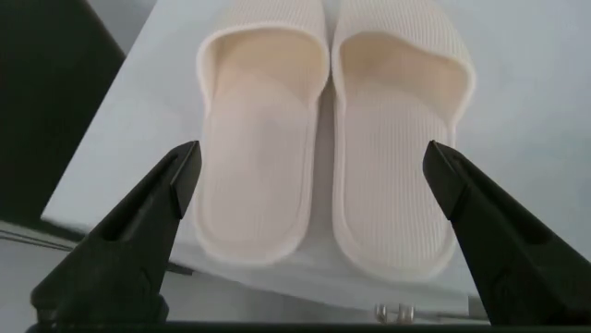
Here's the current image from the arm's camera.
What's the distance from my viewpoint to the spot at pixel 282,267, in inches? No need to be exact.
roughly 8 inches
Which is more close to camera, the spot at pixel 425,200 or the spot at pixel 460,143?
the spot at pixel 425,200
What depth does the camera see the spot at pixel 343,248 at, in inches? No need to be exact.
roughly 8 inches
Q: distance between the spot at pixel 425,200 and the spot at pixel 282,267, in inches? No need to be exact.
roughly 4 inches
